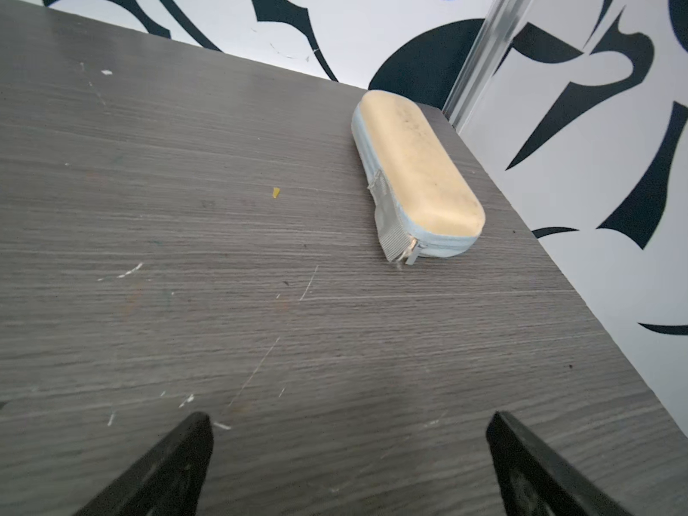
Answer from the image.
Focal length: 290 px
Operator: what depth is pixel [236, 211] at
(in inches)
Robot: It's about 7.8 inches away.
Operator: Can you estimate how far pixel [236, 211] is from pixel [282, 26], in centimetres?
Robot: I get 30.6 centimetres.
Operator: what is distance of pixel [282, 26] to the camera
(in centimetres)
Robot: Its depth is about 37.7 centimetres.
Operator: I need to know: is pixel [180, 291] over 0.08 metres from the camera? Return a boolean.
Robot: true
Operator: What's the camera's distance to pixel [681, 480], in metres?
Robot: Roughly 0.162 metres.
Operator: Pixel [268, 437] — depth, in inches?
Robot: That's 4.8 inches.
